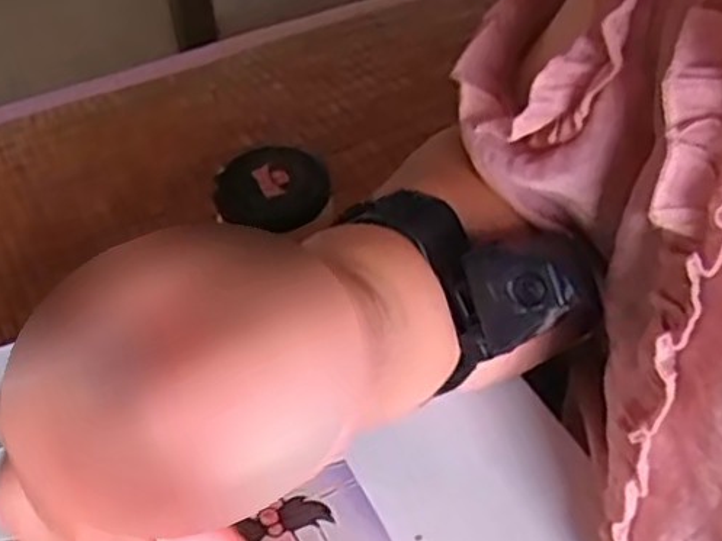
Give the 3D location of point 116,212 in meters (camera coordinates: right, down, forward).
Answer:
(-0.233, -0.056, 0.815)

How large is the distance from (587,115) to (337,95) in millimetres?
692

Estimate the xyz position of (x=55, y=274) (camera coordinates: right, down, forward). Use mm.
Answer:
(-279, 4, 775)

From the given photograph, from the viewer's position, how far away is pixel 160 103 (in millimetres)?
991

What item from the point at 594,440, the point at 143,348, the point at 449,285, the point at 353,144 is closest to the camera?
the point at 143,348

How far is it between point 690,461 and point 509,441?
9.7 centimetres

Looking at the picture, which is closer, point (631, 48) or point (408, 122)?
point (631, 48)

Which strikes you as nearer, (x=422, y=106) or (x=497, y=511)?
(x=497, y=511)

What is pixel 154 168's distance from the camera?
0.874 metres

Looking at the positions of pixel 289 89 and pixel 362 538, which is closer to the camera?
pixel 362 538

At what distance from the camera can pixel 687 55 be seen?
25.5cm

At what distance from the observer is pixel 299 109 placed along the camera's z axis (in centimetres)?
94.8

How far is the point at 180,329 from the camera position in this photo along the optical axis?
19.5 centimetres

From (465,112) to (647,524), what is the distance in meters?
0.164

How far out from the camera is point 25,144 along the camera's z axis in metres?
0.937

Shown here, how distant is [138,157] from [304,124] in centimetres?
17.8

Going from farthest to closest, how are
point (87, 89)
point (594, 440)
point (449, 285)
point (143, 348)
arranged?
point (87, 89) > point (594, 440) > point (449, 285) > point (143, 348)

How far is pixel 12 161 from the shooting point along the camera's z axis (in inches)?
35.93

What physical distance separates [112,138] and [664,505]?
761 mm

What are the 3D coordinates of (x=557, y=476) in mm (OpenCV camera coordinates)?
(76, 81, 347)

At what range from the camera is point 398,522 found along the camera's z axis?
33.5 centimetres

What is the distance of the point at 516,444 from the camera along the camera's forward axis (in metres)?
0.356

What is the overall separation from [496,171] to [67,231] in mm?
573
